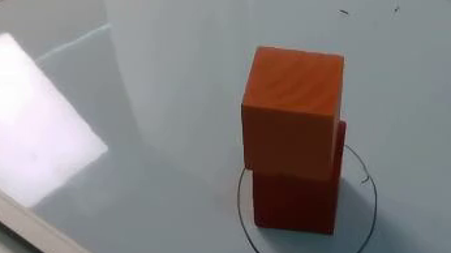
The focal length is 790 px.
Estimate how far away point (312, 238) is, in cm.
47.8
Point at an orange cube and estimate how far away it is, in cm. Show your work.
Location: (295, 88)
Edges: (283, 173), (297, 50)
Apparent span = √((297 − 283)² + (173 − 50)²) = 124 px
True span ≈ 6.7 cm
Depth = focal length × true span / apparent span = 790 × 6.7 / 124 = 42.7 cm
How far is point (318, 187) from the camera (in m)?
0.44
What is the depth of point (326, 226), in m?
0.47
